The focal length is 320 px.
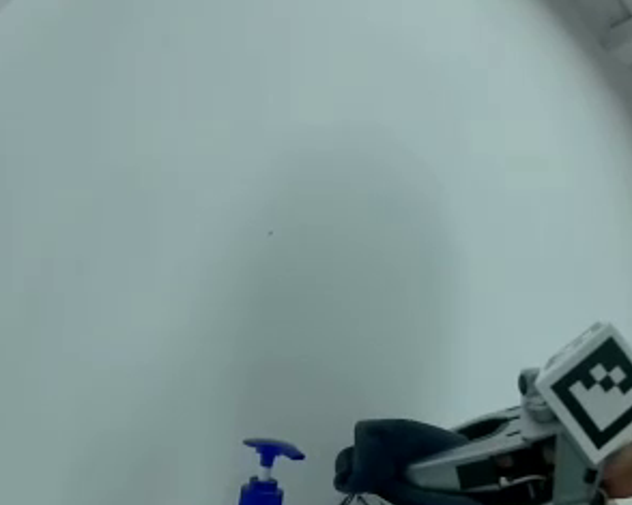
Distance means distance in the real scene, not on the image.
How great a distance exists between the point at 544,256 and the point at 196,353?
1.662 ft

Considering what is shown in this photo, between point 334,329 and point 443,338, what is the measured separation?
5.23 inches

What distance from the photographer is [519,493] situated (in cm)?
15.7

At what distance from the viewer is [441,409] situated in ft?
1.016

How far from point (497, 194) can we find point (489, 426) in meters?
0.363

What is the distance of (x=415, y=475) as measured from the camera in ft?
0.602

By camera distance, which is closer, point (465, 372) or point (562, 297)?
point (465, 372)

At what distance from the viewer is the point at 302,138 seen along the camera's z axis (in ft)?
1.215

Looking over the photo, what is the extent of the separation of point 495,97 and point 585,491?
62.7cm

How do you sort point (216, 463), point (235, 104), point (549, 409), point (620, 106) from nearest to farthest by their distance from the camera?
point (549, 409)
point (216, 463)
point (235, 104)
point (620, 106)

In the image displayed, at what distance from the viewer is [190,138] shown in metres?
0.333

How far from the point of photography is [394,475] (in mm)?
192

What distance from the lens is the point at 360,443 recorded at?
0.193 m

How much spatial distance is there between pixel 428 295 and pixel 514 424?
192mm

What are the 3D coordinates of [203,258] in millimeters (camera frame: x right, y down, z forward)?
(-97, 3, 299)

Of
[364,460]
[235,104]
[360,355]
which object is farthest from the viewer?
[235,104]

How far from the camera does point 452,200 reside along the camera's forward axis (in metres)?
0.414

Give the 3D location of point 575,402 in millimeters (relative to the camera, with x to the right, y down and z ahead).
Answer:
(144, 79, 129)

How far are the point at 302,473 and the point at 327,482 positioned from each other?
27 mm

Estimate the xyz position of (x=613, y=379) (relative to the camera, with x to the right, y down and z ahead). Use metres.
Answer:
(0.166, 0.063, 0.122)

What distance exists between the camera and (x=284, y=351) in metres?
0.290

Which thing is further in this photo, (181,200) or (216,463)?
(181,200)

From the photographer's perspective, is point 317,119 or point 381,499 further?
point 317,119
